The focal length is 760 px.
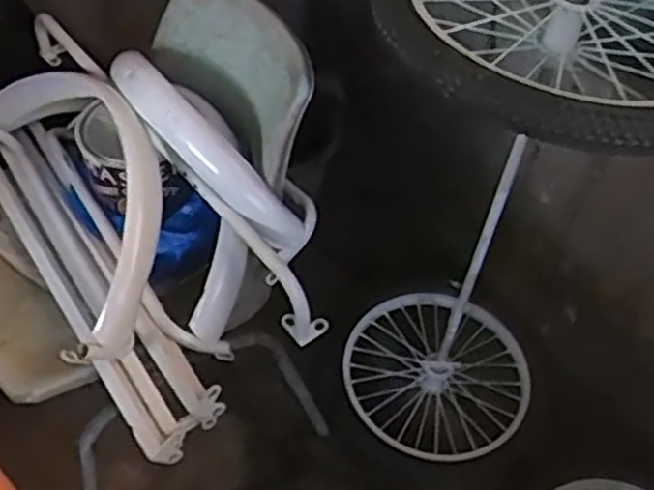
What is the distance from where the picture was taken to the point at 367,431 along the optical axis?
54.47 inches

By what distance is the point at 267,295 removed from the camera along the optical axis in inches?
41.59

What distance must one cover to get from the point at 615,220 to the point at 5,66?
4.378ft

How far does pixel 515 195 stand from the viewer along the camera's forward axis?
140.0cm

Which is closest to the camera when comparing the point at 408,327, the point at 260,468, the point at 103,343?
the point at 103,343

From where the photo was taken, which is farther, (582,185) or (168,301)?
(582,185)

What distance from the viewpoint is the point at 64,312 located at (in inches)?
42.21

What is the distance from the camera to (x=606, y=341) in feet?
4.316

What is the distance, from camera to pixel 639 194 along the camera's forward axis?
113.3cm

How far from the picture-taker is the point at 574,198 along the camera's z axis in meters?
1.282

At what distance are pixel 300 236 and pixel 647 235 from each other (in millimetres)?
560

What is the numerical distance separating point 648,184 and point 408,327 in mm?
613

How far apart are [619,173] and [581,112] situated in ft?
1.675

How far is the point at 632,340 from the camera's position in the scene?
1268mm

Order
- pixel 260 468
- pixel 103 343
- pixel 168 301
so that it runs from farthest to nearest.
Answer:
pixel 260 468 > pixel 168 301 > pixel 103 343

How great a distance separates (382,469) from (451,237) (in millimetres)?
591

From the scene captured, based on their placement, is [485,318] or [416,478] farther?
[485,318]

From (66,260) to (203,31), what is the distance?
39.3cm

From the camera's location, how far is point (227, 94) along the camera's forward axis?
3.656ft

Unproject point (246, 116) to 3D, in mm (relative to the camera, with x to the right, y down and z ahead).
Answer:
(-116, -185, 1090)

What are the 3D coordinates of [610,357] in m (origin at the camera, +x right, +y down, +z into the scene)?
(0.499, 0.197, 1.309)

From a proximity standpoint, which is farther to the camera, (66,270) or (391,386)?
(391,386)

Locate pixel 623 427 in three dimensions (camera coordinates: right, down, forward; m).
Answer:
(0.524, 0.323, 1.320)
